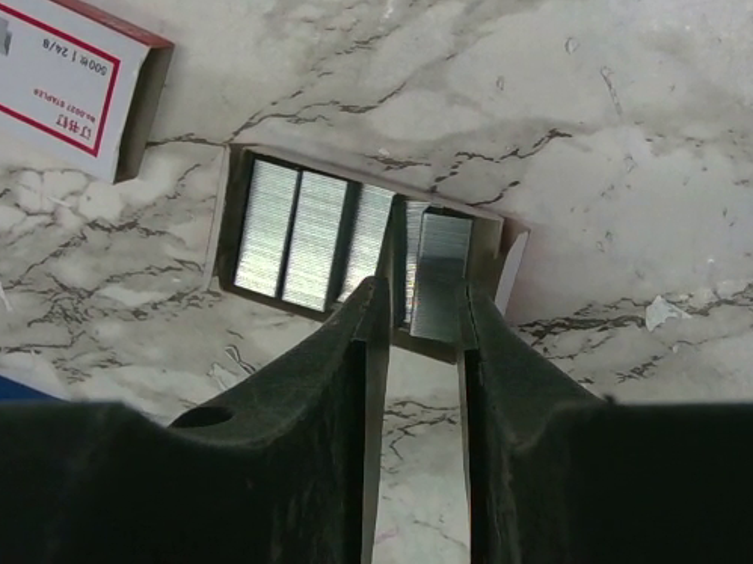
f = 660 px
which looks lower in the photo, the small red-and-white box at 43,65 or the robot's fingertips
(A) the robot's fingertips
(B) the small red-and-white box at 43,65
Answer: (A) the robot's fingertips
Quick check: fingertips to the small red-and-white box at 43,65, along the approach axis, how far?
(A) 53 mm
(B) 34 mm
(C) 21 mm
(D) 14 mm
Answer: (A) 53 mm
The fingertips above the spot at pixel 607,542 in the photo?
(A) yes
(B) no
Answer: (A) yes
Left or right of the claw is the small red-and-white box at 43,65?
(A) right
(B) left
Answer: (B) left
